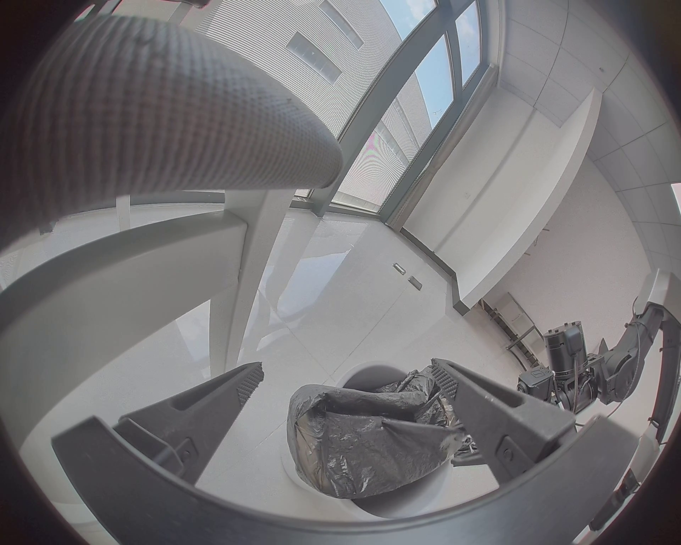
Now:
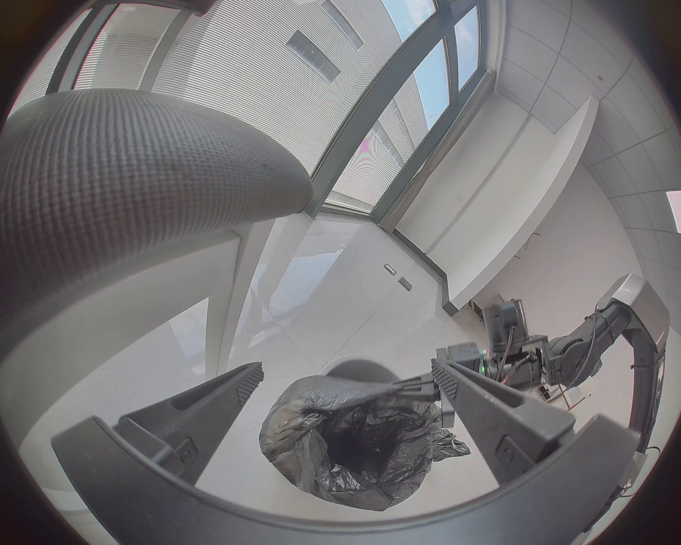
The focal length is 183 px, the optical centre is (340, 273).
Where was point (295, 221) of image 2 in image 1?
[303, 221]
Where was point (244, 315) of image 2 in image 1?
[252, 317]
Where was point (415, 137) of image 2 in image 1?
[419, 135]
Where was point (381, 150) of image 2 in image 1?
[385, 150]
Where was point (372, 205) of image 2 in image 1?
[378, 205]
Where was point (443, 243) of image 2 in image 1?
[451, 241]
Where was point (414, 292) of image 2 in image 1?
[424, 291]
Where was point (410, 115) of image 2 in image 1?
[414, 112]
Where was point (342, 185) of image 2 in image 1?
[347, 185]
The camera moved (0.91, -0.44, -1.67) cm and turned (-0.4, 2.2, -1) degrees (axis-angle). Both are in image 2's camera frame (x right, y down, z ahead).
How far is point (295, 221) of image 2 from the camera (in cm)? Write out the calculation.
Match in image 1: (303, 221)
Lens distortion: small
Without the rotation = (303, 221) rotated by (0.4, -2.2, 1) degrees = (296, 218)
Parallax in y = 218 − 221 = -3 px, too small to triangulate
Depth ≈ 111.8 cm
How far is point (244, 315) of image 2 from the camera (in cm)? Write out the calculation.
Match in image 1: (252, 317)
Lens distortion: too large to triangulate
Depth ≈ 48.3 cm
